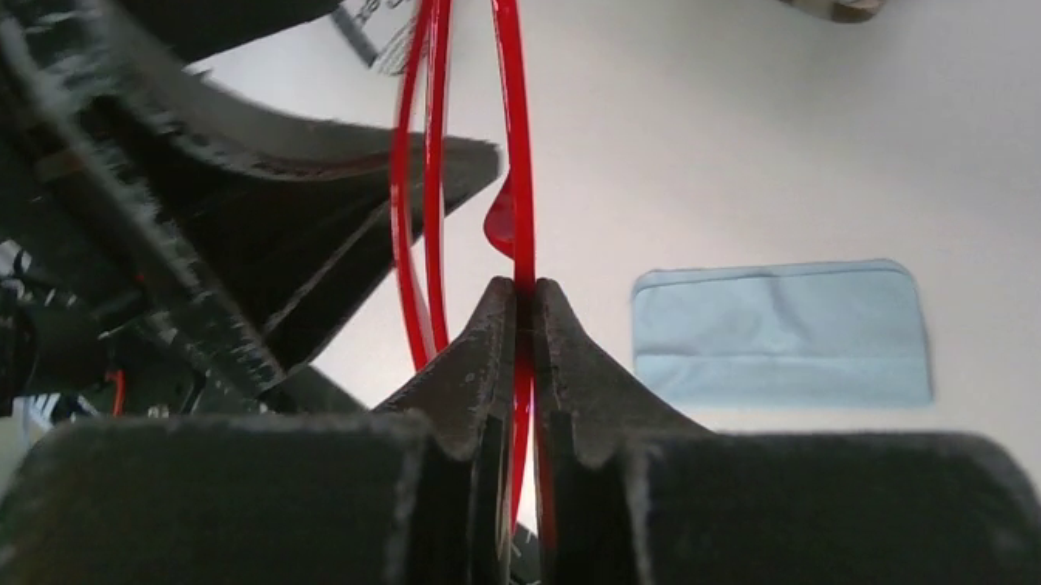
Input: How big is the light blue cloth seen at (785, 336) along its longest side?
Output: 5.3 inches
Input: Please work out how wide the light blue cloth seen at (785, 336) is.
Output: 2.7 inches
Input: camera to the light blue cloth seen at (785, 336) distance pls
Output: 12.8 inches
